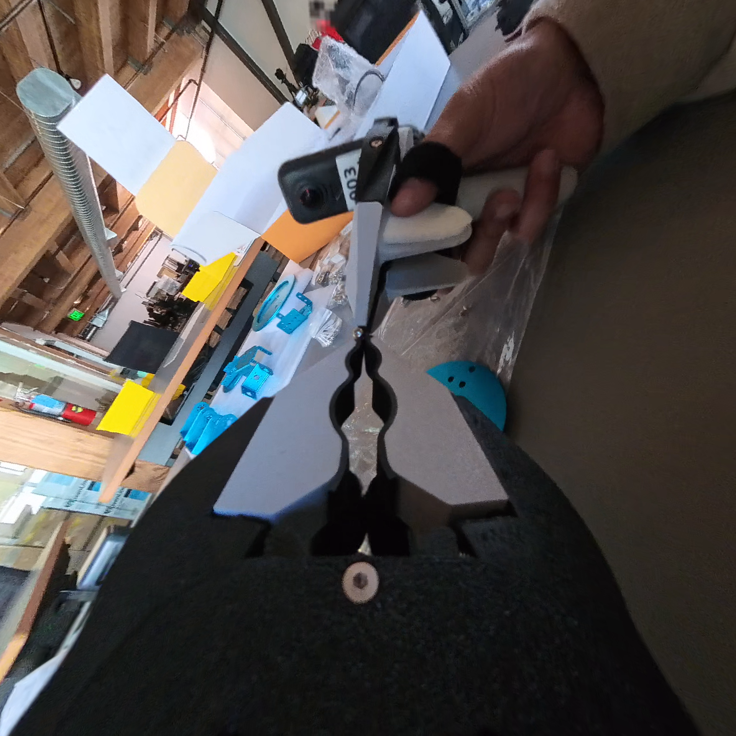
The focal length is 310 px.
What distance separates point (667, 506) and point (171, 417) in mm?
1399

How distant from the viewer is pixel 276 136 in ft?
2.466

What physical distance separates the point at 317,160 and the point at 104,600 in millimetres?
258

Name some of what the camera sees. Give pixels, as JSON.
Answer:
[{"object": "small screw", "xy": [359, 332]}]

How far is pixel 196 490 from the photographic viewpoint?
6.8 cm

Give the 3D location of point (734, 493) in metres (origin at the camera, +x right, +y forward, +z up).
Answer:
(0.120, 0.101, -0.041)

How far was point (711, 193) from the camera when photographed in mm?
148

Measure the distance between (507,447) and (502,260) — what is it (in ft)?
0.614

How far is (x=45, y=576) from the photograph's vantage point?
116.1 cm

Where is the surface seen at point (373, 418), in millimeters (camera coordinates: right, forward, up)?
(5, 244, -40)

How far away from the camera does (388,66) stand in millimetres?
517

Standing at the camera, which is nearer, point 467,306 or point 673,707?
point 673,707

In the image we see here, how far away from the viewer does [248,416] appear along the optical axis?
0.089 metres

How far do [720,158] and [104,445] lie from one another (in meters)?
2.775

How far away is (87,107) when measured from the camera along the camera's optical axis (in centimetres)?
90.9

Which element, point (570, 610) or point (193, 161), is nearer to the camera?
point (570, 610)

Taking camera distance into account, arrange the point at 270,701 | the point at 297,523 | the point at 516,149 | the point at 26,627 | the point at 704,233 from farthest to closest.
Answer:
the point at 26,627 > the point at 516,149 > the point at 704,233 > the point at 297,523 > the point at 270,701

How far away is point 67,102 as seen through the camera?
3.101 metres
